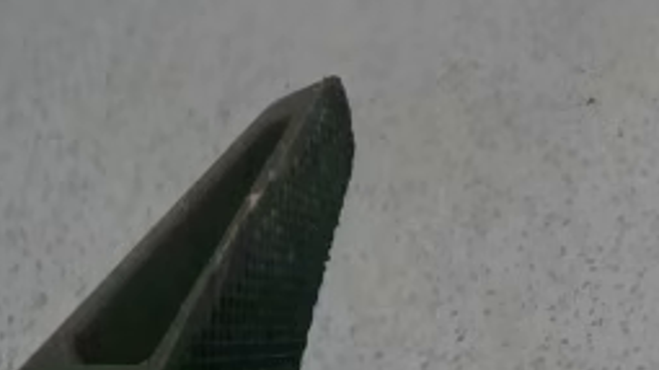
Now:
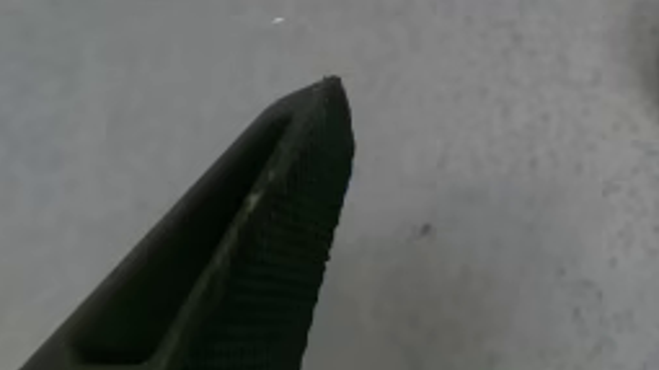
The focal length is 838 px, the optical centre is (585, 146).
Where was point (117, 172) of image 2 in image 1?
[357, 23]
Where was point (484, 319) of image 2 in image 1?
[628, 165]
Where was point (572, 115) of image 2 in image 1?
out of view
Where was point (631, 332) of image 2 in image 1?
out of view
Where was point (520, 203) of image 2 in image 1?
out of view
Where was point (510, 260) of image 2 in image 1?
[656, 133]
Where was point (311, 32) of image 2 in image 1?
out of view
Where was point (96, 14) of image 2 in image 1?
out of view
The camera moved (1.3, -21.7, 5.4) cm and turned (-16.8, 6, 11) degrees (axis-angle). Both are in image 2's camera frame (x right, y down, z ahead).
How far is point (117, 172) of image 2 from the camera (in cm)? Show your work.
Match in image 1: (357, 23)
Lens distortion: small
Corrected for the turn = (357, 23) rotated by (16.8, -6, -11) degrees = (188, -193)
Disparity in y = -193 - 172 = -365 px
Pixels from centre = -193 - 146 = -339 px
Depth = (focal length * move down - pixels from centre * move ahead) / disparity = (838 * (-21.7) - (-339) * 5.4) / (-365) = (-18184.6 - (-1830.6)) / (-365) = -16354 / (-365) = 44.8 cm
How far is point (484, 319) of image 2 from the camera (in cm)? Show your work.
Match in image 1: (628, 165)
Lens distortion: small
Corrected for the turn = (628, 165) rotated by (16.8, -6, -11) degrees = (519, -85)
Disparity in y = -85 - 319 = -404 px
Pixels from centre = -85 - 146 = -231 px
Depth = (focal length * move down - pixels from centre * move ahead) / disparity = (838 * (-21.7) - (-231) * 5.4) / (-404) = (-18184.6 - (-1247.4)) / (-404) = -16937.2 / (-404) = 41.9 cm
